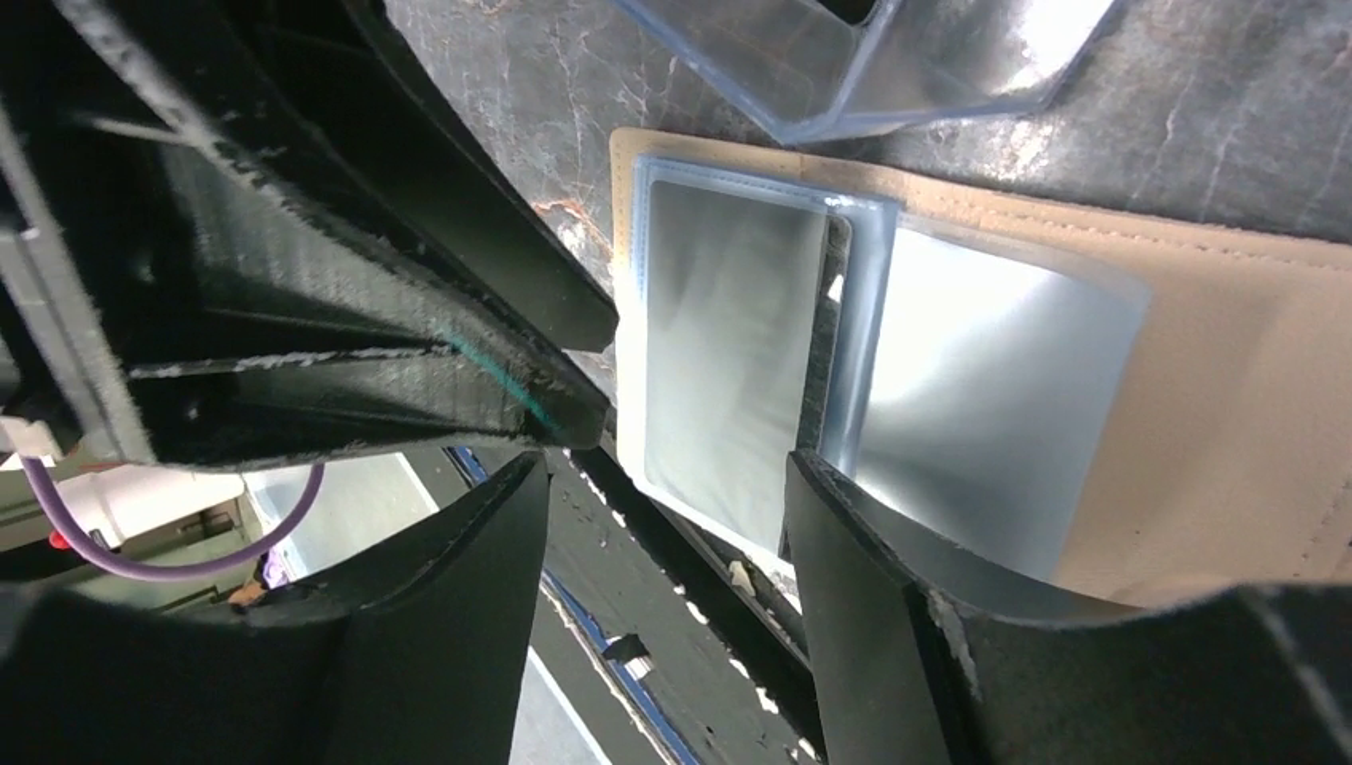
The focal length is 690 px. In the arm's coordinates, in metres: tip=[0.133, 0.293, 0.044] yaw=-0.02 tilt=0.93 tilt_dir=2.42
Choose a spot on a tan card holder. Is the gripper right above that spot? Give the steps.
Tan card holder: pixel (1218, 490)
Going straight down, the gripper lands at: (757, 425)
Error right in the image ≈ 0.089 m
Error up in the image ≈ 0.014 m (measured in the arm's xy plane; from this camera angle, the point appears below the landing spot)
Image right, in the arm's axes = (cos(yaw), sin(yaw)) = (cos(-0.02), sin(-0.02)) = (1.000, -0.020)
Image up, in the arm's axes = (-sin(yaw), cos(yaw)) = (0.020, 1.000)
Move = error right * image right + error up * image up = 0.089 * (1.000, -0.020) + 0.014 * (0.020, 1.000) = (0.089, 0.012) m
Goal = tip + move = (0.133, 0.293) + (0.089, 0.012) = (0.222, 0.305) m
Length of the move = sqrt(0.089^2 + 0.012^2) = 0.090 m
Lined up (within 0.02 m)? 0.090 >= 0.02, so no
